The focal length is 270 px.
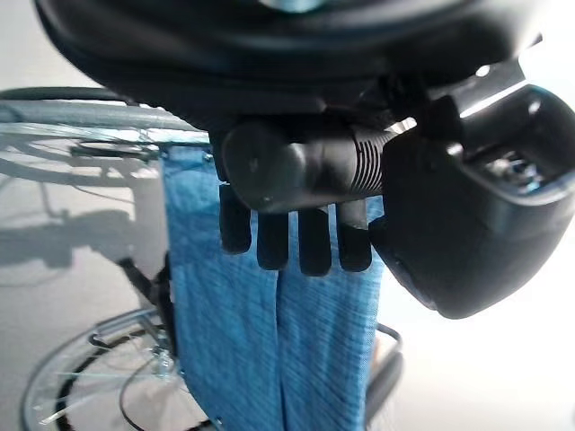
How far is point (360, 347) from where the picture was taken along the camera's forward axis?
0.782ft

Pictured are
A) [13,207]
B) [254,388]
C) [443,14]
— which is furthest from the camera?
[13,207]

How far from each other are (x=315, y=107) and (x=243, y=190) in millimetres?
33

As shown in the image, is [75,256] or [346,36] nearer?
[346,36]

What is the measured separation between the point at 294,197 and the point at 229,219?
0.253ft

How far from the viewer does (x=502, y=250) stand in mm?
61

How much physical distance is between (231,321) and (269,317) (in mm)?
99

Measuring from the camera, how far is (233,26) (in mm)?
50

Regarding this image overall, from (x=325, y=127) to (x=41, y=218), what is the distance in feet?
2.630

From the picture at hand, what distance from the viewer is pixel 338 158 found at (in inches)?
3.32

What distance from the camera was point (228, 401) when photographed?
0.437 meters

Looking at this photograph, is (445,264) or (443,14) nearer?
(443,14)

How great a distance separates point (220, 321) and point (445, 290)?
1.380 ft

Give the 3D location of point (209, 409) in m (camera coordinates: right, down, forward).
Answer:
(-0.165, 0.333, 0.495)

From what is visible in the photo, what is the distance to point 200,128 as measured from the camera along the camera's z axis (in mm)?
82

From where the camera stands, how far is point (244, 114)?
77mm

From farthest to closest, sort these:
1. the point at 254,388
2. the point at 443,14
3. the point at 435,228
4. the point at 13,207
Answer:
1. the point at 13,207
2. the point at 254,388
3. the point at 435,228
4. the point at 443,14

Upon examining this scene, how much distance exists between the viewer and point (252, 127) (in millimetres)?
77

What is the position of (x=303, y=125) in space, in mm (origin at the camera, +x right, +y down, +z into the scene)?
(1, -28, 74)

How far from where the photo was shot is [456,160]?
0.059 meters

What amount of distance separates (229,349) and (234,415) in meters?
0.107

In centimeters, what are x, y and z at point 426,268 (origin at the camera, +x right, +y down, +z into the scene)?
(3.7, 1.3, 8.0)

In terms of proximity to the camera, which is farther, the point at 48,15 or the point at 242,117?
the point at 242,117
